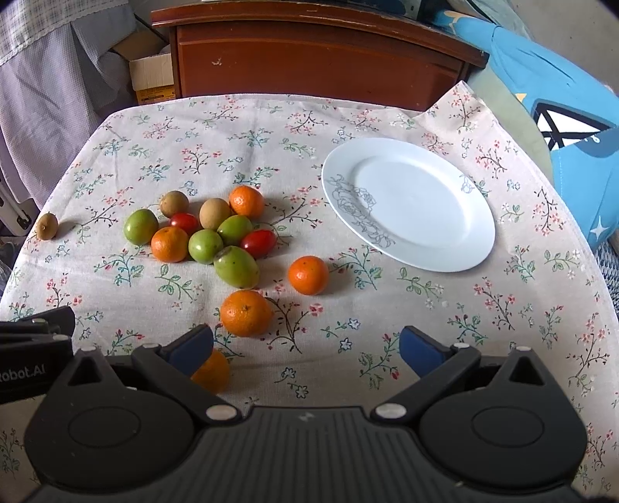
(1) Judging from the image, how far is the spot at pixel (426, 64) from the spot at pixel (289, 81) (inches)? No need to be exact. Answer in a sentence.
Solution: Measured in 3D, the distance from the spot at pixel (426, 64) to the spot at pixel (289, 81) is 8 in.
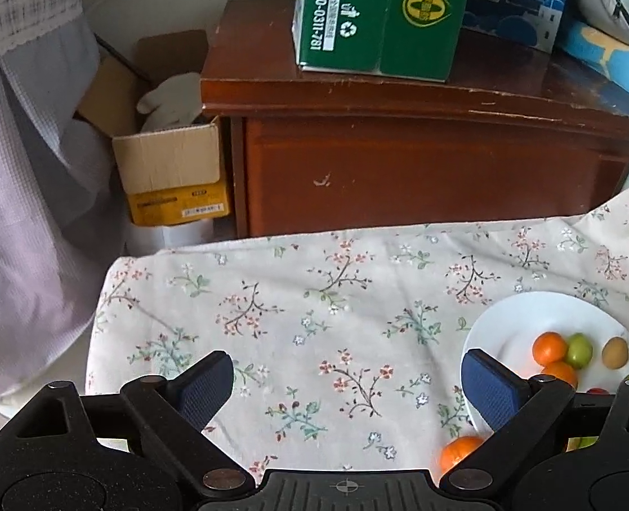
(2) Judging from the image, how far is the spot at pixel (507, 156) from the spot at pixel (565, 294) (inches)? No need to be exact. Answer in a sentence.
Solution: Measured in 3D, the distance from the spot at pixel (507, 156) to the spot at pixel (565, 294) is 6 in.
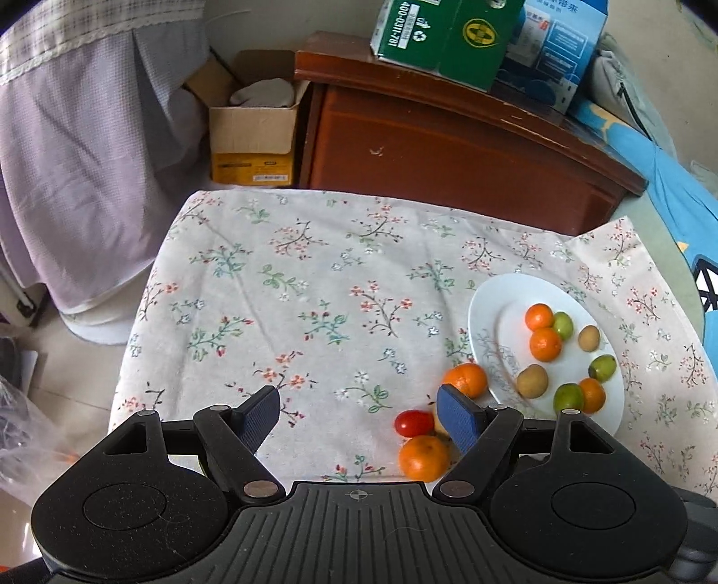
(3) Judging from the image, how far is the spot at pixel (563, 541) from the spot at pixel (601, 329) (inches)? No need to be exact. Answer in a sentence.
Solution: Measured in 3D, the distance from the spot at pixel (563, 541) to the spot at pixel (601, 329) is 16 in.
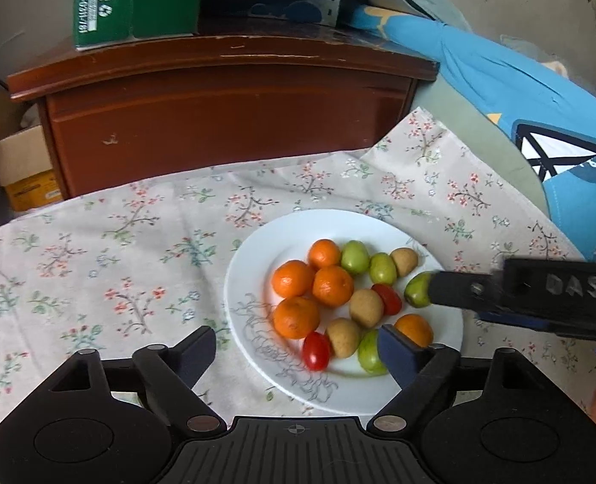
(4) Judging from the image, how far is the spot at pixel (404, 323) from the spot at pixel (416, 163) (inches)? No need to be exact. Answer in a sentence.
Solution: Measured in 3D, the distance from the spot at pixel (404, 323) to the spot at pixel (416, 163) is 11 in.
